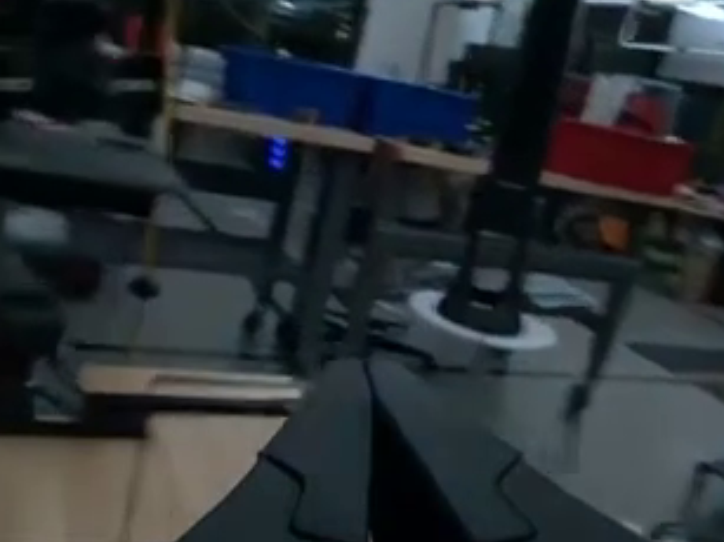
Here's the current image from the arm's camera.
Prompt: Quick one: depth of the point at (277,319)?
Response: 3.51 m

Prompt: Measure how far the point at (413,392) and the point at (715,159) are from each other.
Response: 6.35 m

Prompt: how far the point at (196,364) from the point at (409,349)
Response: 0.98 m

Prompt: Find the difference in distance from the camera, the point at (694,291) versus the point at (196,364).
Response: 2.99 m

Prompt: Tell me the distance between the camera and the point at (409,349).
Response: 3.47 m

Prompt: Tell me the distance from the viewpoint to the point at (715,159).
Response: 5.85 m

